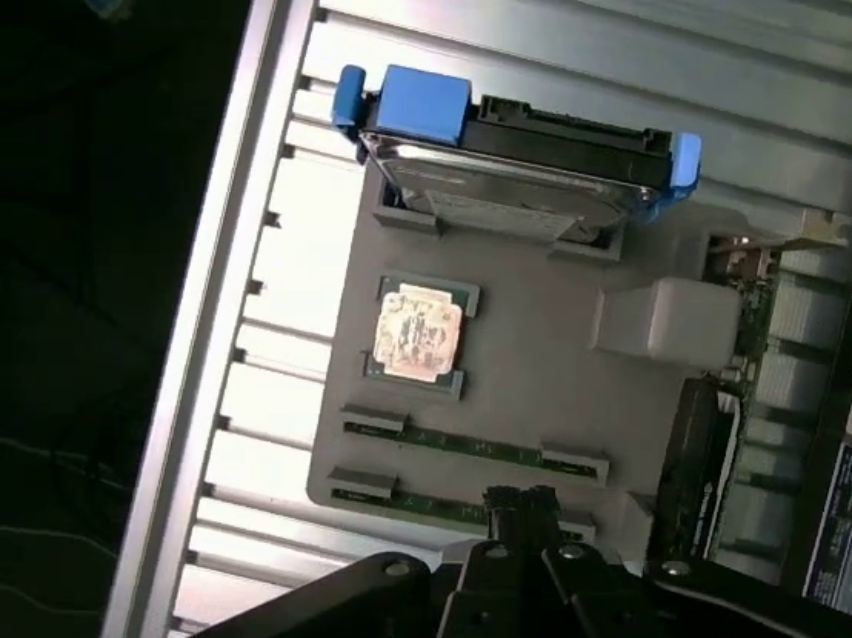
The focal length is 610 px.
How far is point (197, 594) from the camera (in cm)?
34.5
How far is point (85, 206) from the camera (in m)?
1.15
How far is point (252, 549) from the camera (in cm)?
34.6
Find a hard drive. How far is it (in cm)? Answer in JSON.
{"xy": [497, 165], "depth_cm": 19.3}
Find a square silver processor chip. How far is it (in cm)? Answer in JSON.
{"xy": [419, 326], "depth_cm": 32.4}
